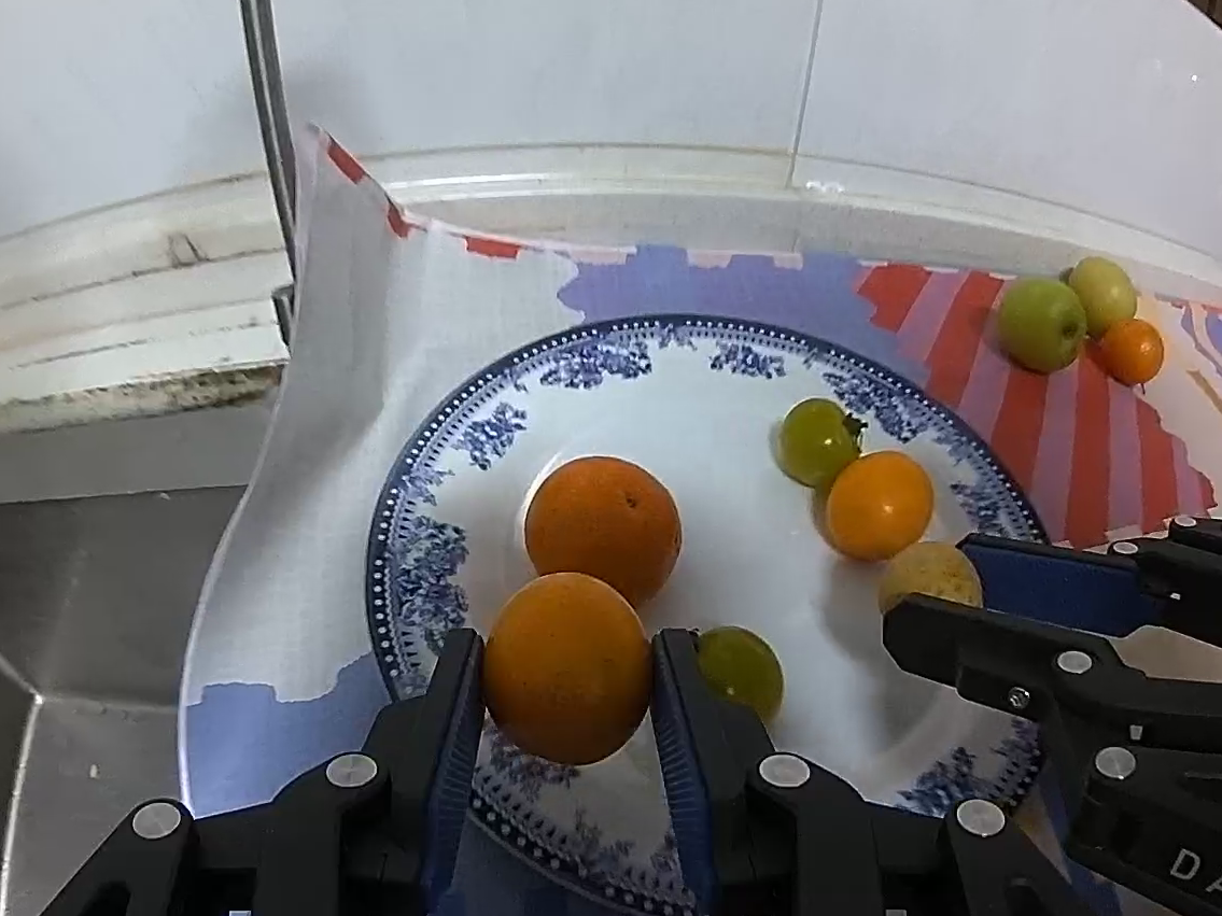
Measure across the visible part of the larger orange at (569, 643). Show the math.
Real size ≈ 3.4 cm
Endpoints: (559, 762), (575, 573)
Apparent size = sqrt((575 - 559)^2 + (762 - 573)^2) = 190 px
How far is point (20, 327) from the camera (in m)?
0.270
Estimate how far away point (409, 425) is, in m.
0.232
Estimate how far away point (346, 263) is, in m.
0.209
